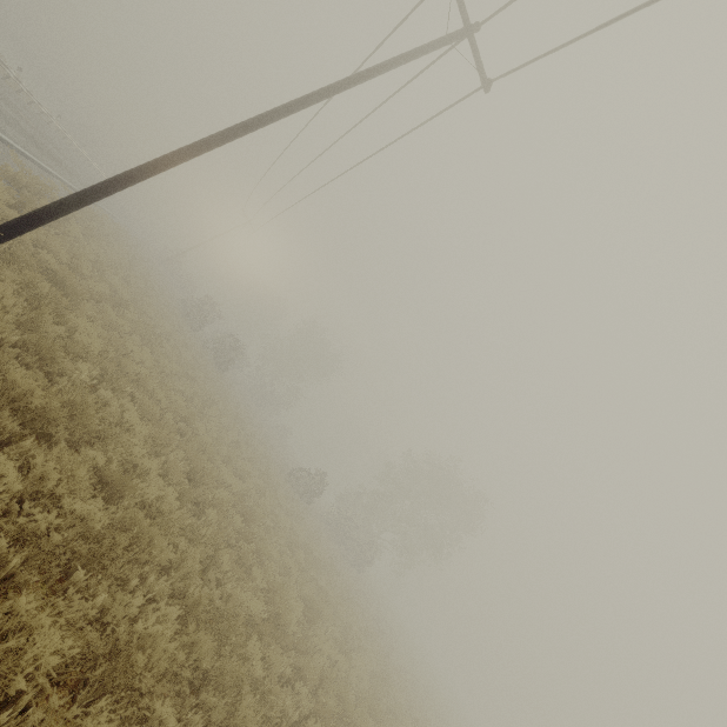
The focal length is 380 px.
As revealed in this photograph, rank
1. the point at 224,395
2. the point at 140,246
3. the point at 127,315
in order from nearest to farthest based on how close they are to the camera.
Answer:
1. the point at 127,315
2. the point at 224,395
3. the point at 140,246

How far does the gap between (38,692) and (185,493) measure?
497cm

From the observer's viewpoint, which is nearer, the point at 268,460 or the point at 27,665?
the point at 27,665

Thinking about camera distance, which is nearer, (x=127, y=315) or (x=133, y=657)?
(x=133, y=657)

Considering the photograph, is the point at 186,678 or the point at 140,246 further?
the point at 140,246

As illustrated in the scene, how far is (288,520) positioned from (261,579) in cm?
660

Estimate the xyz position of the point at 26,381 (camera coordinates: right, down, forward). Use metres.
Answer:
(-4.40, 0.24, 4.85)

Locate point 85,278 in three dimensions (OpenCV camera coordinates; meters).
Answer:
(-8.92, -2.72, 11.89)

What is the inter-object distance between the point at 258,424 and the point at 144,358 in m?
22.2

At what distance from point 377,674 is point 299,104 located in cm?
1839

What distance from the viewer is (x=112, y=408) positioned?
7.59 meters

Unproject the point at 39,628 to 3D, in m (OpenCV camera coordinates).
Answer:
(-2.61, 2.13, 3.02)

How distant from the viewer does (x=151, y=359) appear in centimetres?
1180

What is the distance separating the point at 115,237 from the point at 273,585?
24562 mm

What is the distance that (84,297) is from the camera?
9767 mm

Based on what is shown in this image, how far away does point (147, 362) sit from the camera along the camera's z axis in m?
11.7

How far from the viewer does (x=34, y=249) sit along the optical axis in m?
9.23

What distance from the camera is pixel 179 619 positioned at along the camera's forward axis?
5026mm

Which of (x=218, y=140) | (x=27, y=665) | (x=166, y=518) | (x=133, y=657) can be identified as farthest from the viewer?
(x=218, y=140)
